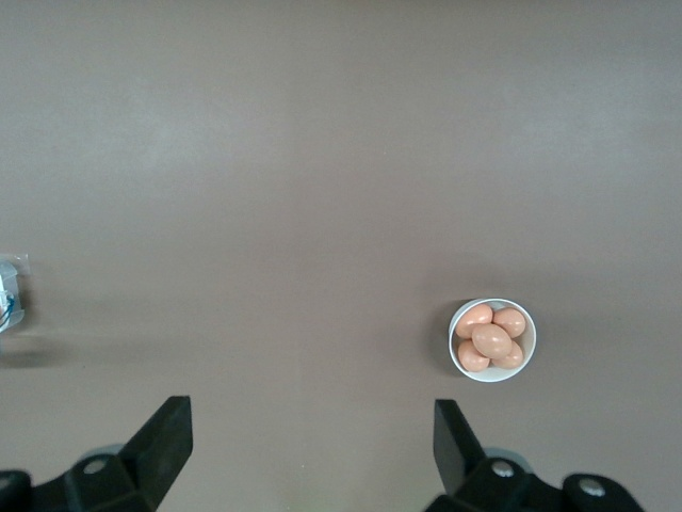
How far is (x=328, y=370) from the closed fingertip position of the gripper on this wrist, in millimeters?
457

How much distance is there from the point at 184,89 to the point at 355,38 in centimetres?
23.3

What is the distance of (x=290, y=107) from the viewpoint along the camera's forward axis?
545mm

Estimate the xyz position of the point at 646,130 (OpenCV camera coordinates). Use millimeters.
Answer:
(410, -172, 552)

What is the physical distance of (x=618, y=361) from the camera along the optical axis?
60.6cm

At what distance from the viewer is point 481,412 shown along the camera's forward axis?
0.620m

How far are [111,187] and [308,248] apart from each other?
0.927ft

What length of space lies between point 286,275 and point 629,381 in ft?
1.752

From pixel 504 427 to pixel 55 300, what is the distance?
68.9 centimetres

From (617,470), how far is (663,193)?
1.395 feet

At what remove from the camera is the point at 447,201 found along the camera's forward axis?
567 millimetres

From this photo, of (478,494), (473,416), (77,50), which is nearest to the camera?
(478,494)

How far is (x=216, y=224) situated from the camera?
571 mm

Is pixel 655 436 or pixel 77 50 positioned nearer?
pixel 77 50

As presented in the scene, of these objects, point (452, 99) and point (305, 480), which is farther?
point (305, 480)

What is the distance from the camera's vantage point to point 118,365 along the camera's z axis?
60.5cm

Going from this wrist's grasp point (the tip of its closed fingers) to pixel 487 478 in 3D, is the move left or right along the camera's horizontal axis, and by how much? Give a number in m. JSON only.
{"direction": "right", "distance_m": 0.046}

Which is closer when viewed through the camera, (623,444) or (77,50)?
(77,50)

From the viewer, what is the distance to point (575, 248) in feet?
1.899

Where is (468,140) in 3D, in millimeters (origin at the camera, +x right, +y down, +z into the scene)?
(168, -158, 553)

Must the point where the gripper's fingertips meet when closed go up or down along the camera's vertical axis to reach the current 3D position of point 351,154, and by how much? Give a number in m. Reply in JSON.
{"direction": "up", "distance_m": 0.199}

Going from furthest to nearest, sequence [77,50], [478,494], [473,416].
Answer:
[473,416] > [77,50] > [478,494]

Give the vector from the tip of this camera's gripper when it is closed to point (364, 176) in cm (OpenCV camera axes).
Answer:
(4.0, -17.0, 39.7)

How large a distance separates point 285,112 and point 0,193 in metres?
0.409

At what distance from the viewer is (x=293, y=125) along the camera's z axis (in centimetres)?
54.9

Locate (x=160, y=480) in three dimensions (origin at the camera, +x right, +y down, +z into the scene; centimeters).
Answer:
(-5.5, 6.7, 12.4)

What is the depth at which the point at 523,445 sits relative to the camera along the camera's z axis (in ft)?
2.061
